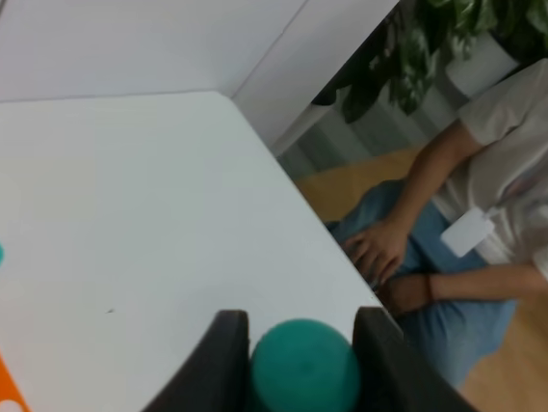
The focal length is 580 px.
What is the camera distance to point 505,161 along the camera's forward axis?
1159 millimetres

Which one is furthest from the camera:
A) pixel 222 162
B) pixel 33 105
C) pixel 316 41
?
pixel 316 41

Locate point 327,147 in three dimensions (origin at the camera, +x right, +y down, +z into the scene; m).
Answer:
(0.203, -0.221, 2.186)

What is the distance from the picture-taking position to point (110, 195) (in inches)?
21.69

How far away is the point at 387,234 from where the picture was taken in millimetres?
1100

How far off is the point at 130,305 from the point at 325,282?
0.250 meters

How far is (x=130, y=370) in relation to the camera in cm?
45.9

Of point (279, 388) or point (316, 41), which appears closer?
point (279, 388)

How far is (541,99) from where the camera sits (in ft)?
3.686

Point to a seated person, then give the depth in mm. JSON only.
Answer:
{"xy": [474, 234], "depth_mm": 1199}

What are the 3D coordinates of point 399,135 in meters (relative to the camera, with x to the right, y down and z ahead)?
(0.571, -0.320, 2.652)

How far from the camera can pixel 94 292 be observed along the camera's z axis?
480 millimetres

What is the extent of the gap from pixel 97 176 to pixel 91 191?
22 millimetres

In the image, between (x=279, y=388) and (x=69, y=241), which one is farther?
(x=69, y=241)

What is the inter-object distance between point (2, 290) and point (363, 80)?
3.857ft

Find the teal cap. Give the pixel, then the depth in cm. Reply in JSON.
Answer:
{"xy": [304, 376], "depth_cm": 10.2}

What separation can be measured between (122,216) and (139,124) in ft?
0.437

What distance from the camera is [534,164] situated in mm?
1126

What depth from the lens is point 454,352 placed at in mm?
1096
